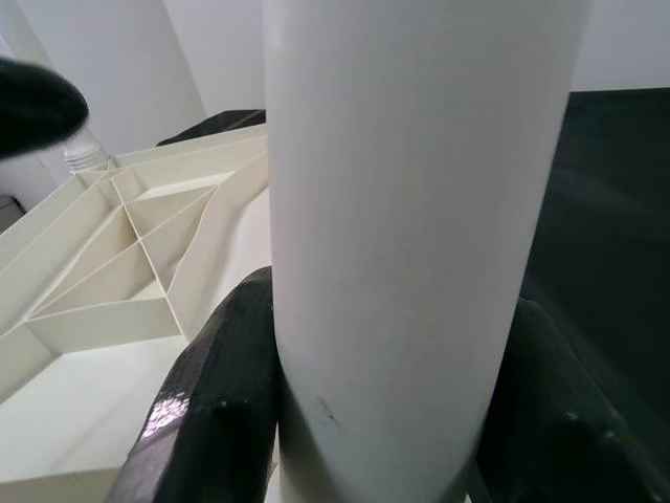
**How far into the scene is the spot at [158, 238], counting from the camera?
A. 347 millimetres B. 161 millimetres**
A. 347 millimetres

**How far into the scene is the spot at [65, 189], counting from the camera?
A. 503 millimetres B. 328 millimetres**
A. 503 millimetres

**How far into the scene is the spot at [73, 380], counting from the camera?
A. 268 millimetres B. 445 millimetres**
A. 268 millimetres

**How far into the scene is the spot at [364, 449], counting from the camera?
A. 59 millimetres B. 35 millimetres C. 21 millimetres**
A. 59 millimetres

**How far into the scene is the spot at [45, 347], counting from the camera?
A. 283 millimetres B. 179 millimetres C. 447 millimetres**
A. 283 millimetres

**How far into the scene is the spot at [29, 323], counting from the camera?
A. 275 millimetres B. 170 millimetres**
A. 275 millimetres

